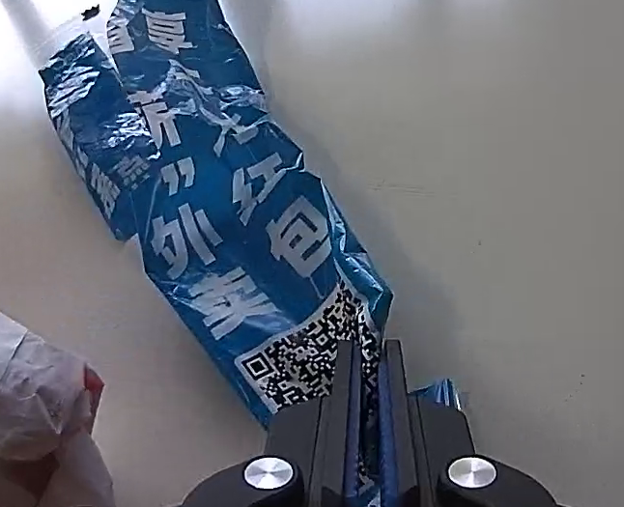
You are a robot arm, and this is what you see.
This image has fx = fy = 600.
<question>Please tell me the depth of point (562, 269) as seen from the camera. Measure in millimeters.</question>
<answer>~145 mm</answer>
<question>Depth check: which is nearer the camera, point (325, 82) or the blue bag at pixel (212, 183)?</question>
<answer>the blue bag at pixel (212, 183)</answer>
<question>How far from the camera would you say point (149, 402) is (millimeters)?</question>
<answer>~150 mm</answer>
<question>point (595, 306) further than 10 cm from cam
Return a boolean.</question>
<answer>true</answer>
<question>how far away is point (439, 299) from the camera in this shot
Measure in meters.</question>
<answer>~0.149 m</answer>
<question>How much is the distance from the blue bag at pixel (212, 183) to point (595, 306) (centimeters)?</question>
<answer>~10.0 cm</answer>
